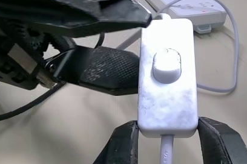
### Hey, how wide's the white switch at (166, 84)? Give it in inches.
1.0 in.

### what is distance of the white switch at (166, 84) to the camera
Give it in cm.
10.4 cm.

